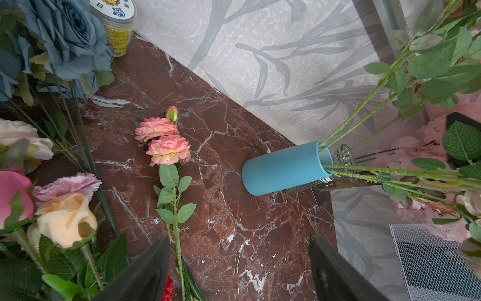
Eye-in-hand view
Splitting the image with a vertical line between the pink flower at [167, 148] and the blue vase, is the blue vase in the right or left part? right
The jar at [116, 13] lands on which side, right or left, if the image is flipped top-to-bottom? left
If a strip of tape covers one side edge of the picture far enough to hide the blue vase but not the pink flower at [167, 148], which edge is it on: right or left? right
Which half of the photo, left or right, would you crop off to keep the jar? right
